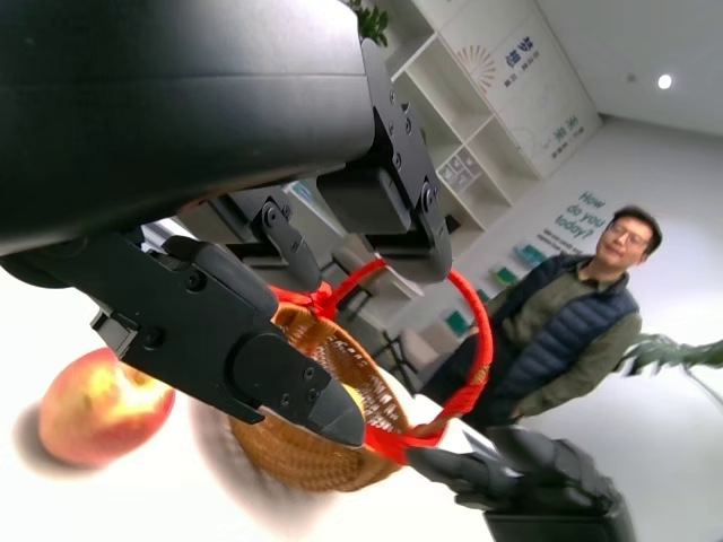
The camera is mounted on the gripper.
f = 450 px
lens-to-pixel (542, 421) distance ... 282 centimetres
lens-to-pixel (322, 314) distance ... 45 centimetres
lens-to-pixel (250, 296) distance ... 11 centimetres
